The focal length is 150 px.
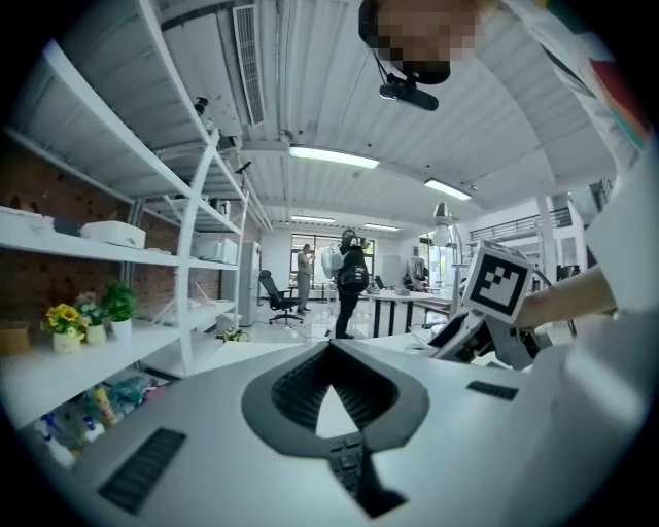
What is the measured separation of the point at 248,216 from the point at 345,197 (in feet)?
8.31

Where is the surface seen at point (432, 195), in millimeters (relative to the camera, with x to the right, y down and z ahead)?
(2465, -1666, 3166)

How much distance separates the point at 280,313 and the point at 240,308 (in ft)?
4.07

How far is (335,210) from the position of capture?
4.11 meters

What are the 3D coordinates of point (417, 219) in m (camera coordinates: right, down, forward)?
(2.805, -1.434, 4.531)

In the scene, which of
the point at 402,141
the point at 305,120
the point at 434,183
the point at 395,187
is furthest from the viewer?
the point at 395,187

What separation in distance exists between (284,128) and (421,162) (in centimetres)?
224.4

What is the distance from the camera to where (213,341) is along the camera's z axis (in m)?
1.35

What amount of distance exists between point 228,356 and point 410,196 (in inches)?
166.40

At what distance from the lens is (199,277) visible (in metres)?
1.72

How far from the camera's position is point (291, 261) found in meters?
4.79

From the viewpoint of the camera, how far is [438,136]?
1.55 m

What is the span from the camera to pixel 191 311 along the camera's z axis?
954 mm

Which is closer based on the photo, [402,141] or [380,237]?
[402,141]

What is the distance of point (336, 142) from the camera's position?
1951 millimetres

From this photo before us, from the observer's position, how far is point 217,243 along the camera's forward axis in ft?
4.20

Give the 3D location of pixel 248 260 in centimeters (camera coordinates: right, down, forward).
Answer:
(-135.6, -5.3, 240.5)

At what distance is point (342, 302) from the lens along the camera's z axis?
74.65 inches

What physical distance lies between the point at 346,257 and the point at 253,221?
136.64 inches

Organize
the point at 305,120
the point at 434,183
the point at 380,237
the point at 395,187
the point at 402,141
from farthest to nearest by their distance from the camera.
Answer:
the point at 380,237
the point at 395,187
the point at 434,183
the point at 402,141
the point at 305,120

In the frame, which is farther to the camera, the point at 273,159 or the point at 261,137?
the point at 273,159

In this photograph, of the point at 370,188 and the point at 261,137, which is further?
the point at 370,188

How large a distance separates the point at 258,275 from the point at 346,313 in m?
1.94
